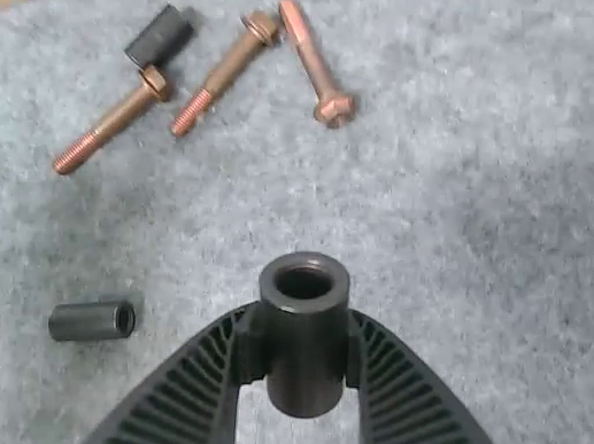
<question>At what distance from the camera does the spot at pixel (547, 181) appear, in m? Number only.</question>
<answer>0.230</answer>
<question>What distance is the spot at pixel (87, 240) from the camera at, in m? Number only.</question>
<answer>0.273</answer>
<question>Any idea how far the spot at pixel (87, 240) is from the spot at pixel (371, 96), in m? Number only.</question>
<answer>0.161</answer>
